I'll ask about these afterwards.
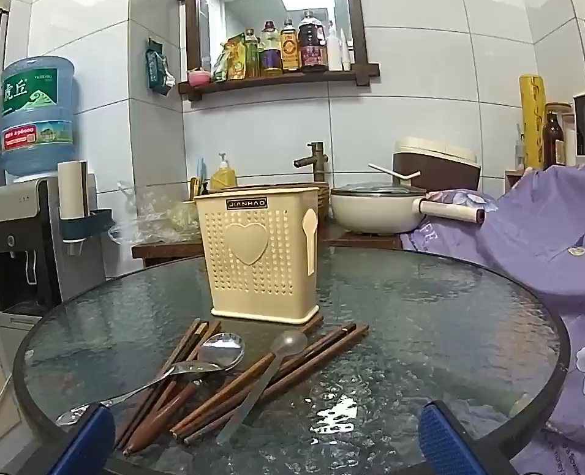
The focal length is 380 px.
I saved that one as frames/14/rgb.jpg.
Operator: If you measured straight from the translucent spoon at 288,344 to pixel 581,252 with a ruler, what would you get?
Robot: Approx. 738 millimetres
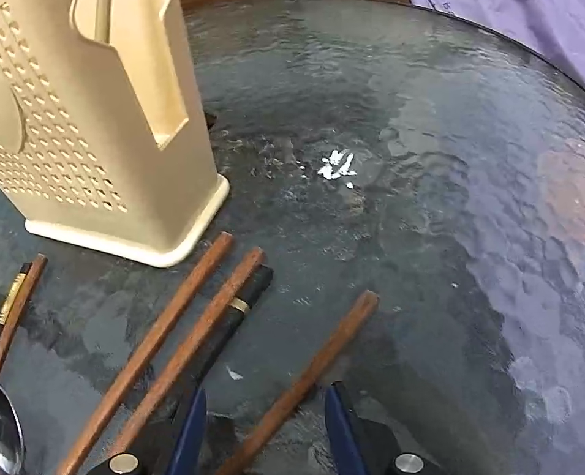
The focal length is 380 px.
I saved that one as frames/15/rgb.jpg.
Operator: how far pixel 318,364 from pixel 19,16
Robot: Approx. 155 millimetres
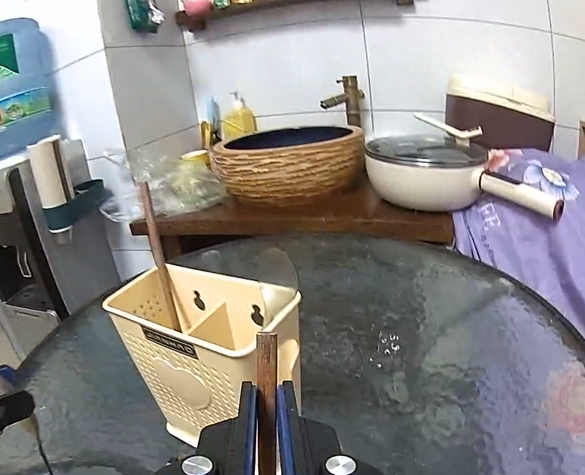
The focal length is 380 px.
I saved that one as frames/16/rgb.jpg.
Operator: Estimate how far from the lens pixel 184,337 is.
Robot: Approx. 219 millimetres
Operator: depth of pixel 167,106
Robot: Approx. 1103 millimetres
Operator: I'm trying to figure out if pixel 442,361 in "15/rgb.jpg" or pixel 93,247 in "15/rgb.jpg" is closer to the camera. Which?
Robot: Pixel 442,361 in "15/rgb.jpg"
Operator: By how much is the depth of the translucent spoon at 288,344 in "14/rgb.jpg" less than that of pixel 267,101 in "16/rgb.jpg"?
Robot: 839 millimetres
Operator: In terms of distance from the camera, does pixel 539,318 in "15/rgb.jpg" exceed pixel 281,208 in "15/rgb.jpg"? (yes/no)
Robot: No
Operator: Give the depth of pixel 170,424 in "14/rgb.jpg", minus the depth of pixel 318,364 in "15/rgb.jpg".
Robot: 113 millimetres
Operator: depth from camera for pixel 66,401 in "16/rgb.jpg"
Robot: Approx. 368 millimetres
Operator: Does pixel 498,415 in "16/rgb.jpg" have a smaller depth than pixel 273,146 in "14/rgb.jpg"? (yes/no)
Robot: Yes
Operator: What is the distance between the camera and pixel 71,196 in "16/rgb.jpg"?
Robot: Approx. 825 millimetres
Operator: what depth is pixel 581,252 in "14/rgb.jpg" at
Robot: Approx. 667 millimetres
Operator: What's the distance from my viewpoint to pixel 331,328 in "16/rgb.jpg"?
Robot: Approx. 461 millimetres
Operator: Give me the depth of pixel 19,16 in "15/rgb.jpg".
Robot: Approx. 73 millimetres
